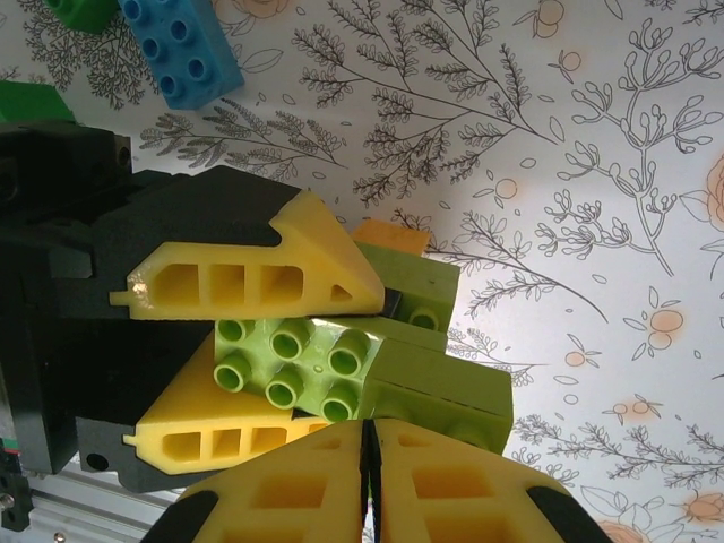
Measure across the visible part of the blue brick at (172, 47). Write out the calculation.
Actual size ~ 3.6 cm
Edge pixels: (146, 60), (219, 24)
Size in pixels = sqrt((219 - 146)**2 + (60 - 24)**2) = 81 px
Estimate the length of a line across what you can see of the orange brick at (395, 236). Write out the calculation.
Actual size ~ 3.2 cm
Edge pixels: (357, 228), (427, 244)
Size in pixels = sqrt((427 - 357)**2 + (244 - 228)**2) = 72 px
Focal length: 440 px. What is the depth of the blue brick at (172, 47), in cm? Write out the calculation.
Distance from the camera = focal length * actual size / size in pixels = 440 * 3.6 / 81 = 19.6 cm
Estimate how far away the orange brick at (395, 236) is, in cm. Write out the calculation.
Distance from the camera = focal length * actual size / size in pixels = 440 * 3.2 / 72 = 19.6 cm
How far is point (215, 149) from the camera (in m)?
0.22
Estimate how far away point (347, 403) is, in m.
0.12
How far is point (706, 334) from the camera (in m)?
0.20
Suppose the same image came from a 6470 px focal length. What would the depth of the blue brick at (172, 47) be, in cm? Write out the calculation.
Distance from the camera = focal length * actual size / size in pixels = 6470 * 3.6 / 81 = 287.6 cm
